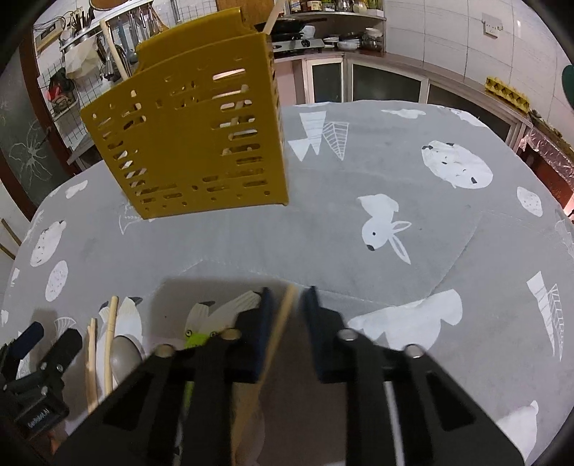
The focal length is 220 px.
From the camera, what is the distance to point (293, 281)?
0.442ft

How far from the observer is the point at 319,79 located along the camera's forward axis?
3.387ft

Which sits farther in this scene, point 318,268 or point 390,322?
point 318,268

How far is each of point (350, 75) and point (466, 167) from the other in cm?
125.5

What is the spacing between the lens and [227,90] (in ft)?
0.352

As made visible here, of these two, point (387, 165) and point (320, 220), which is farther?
point (387, 165)

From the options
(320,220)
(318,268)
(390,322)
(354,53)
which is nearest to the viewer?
(390,322)

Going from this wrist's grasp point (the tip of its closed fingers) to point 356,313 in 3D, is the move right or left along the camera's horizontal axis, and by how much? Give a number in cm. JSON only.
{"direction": "right", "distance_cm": 3.8}

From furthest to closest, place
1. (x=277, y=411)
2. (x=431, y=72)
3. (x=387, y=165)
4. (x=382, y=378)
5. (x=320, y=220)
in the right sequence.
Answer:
(x=431, y=72), (x=387, y=165), (x=320, y=220), (x=277, y=411), (x=382, y=378)

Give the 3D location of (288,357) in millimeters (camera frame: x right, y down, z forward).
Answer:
(0, 66, 106)

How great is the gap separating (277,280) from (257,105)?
0.359 ft

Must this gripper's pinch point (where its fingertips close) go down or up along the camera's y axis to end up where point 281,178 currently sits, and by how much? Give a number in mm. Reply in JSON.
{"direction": "up", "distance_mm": 79}

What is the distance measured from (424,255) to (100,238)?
1.009 ft

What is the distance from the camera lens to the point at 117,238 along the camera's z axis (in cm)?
17.7

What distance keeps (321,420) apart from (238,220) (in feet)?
0.490

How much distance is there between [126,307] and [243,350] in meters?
0.123

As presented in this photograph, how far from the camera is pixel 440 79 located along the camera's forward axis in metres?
0.643

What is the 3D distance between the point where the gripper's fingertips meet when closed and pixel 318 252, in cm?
3.6

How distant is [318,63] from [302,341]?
1327 millimetres

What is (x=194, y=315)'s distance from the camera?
0.126 meters

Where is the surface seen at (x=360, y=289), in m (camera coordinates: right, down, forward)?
(0.044, 0.033, 0.127)

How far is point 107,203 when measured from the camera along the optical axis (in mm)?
216

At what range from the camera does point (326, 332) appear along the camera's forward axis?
0.082 m

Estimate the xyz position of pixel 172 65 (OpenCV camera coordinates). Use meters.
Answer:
(-0.068, -0.101, 0.088)

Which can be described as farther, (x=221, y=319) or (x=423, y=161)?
(x=423, y=161)

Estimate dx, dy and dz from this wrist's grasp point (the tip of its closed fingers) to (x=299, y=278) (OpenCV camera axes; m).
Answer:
(0.006, -0.010, 0.006)

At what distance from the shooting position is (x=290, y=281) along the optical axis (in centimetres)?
13.5
